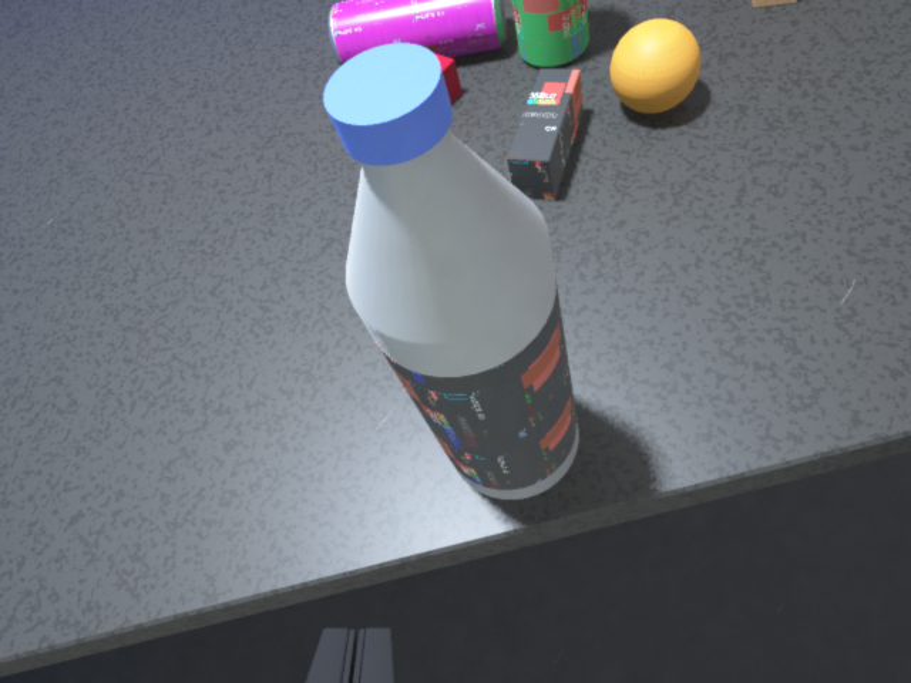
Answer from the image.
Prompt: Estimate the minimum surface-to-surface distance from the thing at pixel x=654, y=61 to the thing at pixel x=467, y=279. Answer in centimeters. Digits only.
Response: 19.9

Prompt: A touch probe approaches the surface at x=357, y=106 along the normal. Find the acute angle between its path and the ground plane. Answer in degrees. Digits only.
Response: 90

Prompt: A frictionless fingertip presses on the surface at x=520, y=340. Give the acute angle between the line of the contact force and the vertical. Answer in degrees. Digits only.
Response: 90

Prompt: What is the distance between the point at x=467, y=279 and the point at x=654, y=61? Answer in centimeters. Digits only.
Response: 28.7

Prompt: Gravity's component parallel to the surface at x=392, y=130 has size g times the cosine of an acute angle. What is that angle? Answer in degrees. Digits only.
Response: 0

